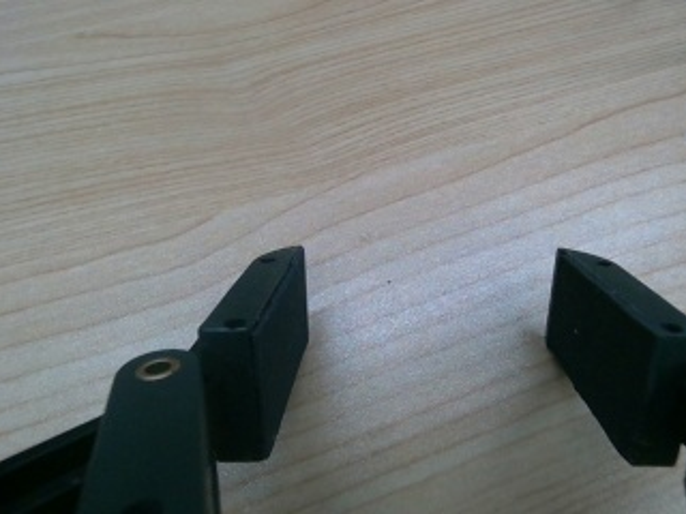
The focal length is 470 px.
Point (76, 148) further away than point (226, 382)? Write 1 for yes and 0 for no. 1
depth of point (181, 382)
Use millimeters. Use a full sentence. In camera coordinates, point (181, 382) has a depth of 64 millimetres.
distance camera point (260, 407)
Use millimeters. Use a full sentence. Looking through the camera, point (260, 407) is about 70 millimetres away.
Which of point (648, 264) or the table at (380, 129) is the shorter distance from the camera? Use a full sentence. Of point (648, 264) and the table at (380, 129), nearest the camera position is point (648, 264).
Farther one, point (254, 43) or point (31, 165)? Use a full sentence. Of the two, point (254, 43) and point (31, 165), the farther is point (254, 43).
